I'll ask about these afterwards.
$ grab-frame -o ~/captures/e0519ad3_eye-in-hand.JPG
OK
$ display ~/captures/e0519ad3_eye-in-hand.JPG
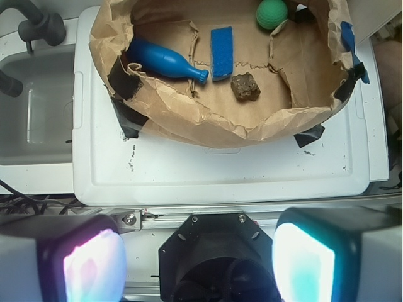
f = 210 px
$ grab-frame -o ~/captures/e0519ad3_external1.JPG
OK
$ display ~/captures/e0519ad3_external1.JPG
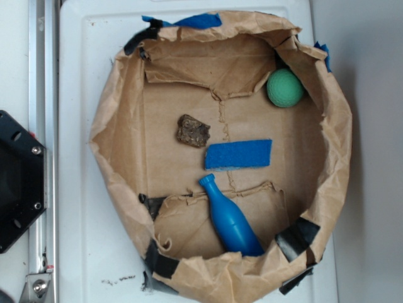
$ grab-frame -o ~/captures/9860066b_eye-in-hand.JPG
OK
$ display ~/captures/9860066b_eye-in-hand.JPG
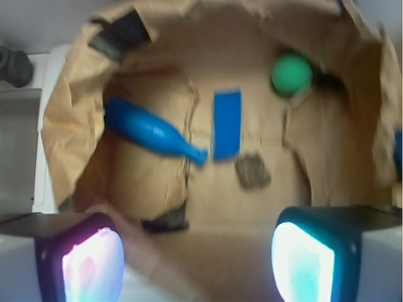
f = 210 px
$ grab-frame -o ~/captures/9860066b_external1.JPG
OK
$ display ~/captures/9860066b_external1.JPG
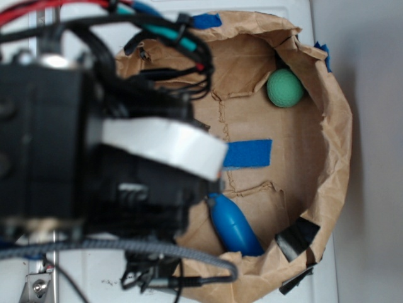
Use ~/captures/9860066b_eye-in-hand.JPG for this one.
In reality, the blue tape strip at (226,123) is 29 mm wide.
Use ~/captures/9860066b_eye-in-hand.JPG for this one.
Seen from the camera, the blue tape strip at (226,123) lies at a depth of 208 mm.
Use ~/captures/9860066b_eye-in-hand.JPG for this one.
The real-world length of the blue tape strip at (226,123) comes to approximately 71 mm.
